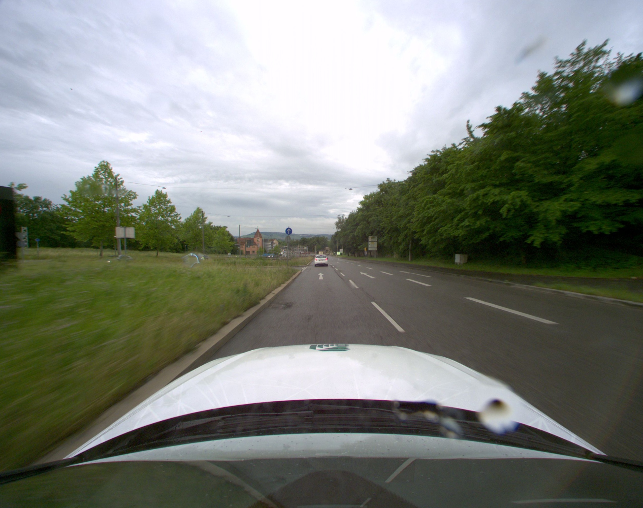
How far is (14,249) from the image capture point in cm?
726

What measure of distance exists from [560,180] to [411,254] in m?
22.7

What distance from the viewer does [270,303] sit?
24.8 ft

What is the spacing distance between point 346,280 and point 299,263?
17659 mm

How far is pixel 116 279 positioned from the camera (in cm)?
661

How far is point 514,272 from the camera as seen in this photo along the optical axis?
13.5m

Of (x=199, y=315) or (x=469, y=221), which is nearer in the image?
(x=199, y=315)

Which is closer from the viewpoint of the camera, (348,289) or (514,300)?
(514,300)

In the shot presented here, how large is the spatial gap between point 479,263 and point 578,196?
902 centimetres

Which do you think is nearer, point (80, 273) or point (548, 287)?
point (80, 273)

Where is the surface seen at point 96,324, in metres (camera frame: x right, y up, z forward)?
(-3.27, -1.02, 3.43)

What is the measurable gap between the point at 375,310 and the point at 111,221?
42.6m

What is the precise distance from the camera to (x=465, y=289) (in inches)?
371

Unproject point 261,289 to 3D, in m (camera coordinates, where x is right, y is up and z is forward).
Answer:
(-2.05, -1.15, 7.68)

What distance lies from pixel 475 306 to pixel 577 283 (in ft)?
20.2

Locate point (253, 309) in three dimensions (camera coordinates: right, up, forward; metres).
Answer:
(-1.83, -1.42, 6.07)

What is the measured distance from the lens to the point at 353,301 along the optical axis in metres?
7.52

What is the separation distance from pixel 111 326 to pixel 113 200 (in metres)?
43.0

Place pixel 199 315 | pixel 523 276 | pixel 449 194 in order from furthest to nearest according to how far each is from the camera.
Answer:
1. pixel 449 194
2. pixel 523 276
3. pixel 199 315

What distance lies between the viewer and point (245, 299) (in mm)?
6096

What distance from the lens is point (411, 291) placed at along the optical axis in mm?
9187

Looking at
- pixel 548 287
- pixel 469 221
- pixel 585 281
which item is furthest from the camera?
pixel 469 221

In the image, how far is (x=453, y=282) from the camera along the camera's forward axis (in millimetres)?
11906
